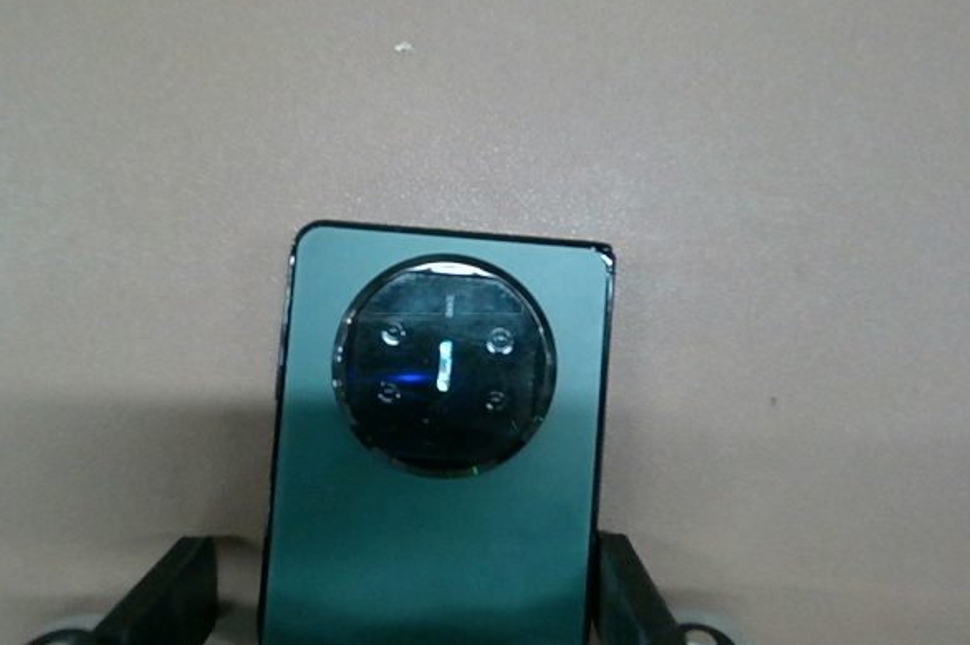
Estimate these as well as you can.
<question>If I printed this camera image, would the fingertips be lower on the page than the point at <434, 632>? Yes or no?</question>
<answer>No</answer>
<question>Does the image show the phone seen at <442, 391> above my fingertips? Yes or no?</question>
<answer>Yes</answer>
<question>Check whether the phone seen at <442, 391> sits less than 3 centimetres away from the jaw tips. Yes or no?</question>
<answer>No</answer>
